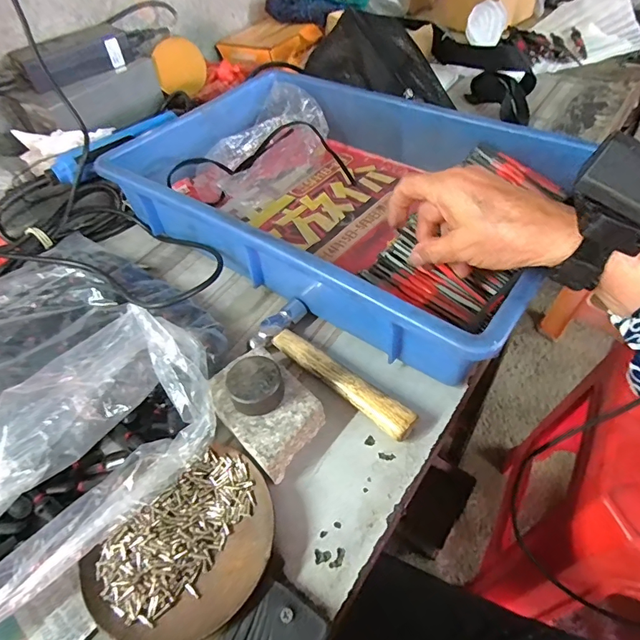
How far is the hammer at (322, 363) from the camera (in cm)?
35.4
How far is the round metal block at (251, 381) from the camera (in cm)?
31.1
